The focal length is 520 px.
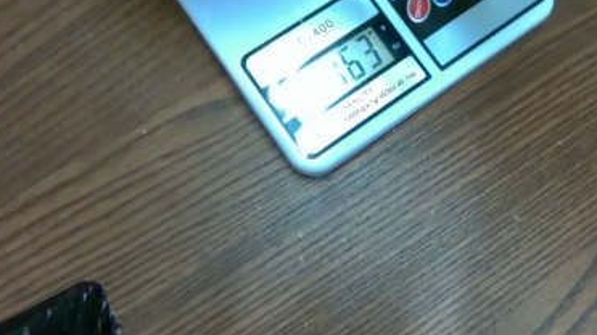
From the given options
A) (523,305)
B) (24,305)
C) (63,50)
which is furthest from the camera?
(63,50)

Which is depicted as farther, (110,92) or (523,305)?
(110,92)

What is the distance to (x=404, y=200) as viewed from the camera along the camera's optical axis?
0.773 feet

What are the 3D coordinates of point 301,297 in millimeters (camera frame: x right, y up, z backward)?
(2, -55, -231)

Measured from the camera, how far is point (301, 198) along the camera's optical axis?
24.1cm

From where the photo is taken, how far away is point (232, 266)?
23.7 centimetres

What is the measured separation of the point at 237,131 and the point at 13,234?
10.6 cm

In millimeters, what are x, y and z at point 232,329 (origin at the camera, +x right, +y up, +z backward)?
(-27, -68, -232)

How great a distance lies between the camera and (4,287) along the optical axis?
0.803ft

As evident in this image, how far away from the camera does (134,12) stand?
0.882 ft

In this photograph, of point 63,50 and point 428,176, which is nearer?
point 428,176

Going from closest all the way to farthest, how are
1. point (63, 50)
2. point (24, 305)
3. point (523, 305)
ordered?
point (523, 305), point (24, 305), point (63, 50)

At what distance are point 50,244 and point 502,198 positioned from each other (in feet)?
0.663

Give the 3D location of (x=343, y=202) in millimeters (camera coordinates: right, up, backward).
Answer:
(21, -15, -238)

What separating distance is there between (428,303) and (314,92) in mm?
105

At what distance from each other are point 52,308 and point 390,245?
0.165m

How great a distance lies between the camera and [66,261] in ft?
0.803

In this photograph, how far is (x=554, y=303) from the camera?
0.220 m

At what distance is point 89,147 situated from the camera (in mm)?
255

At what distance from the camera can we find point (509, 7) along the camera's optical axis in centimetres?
23.4

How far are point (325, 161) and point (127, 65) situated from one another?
0.364 ft

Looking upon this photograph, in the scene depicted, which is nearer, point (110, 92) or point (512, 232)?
point (512, 232)

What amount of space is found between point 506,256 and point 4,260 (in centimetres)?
22.0
